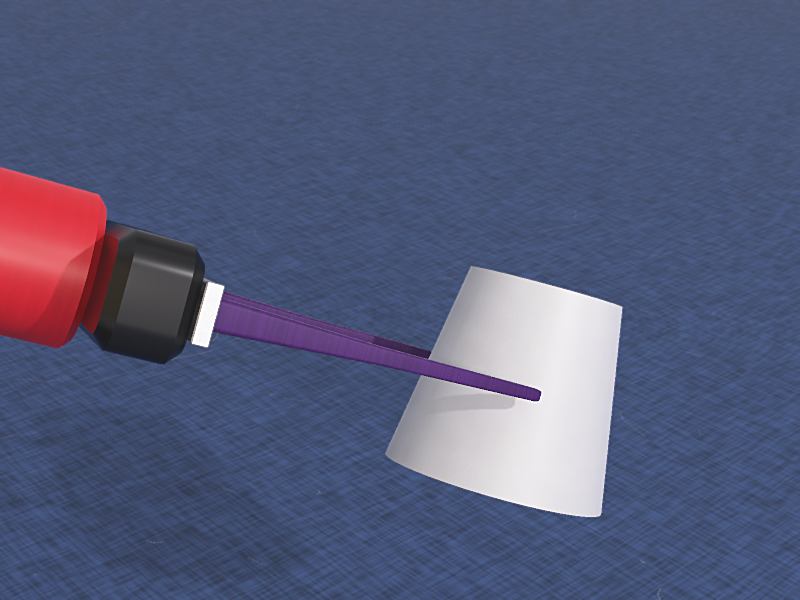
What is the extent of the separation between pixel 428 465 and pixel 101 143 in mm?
836

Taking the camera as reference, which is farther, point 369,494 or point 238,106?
point 238,106

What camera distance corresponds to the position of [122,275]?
42.0 cm

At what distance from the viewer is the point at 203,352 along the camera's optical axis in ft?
2.940

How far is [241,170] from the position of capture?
121.2 centimetres

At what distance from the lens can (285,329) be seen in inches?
17.57

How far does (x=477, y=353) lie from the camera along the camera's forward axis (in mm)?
506

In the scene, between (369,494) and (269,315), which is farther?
(369,494)

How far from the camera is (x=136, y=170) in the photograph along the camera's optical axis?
1.201 meters

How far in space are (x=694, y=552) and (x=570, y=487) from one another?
24.3cm

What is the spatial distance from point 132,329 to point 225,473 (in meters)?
0.356

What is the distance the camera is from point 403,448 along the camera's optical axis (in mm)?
515

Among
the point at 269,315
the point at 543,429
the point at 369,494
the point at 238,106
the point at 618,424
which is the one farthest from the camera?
the point at 238,106

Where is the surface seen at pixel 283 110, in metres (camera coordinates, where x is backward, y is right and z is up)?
(-1.377, -0.117, 0.190)

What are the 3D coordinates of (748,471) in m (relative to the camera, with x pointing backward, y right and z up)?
(-0.792, 0.202, -0.099)

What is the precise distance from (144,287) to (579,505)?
18.5 cm

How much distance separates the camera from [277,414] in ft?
2.715
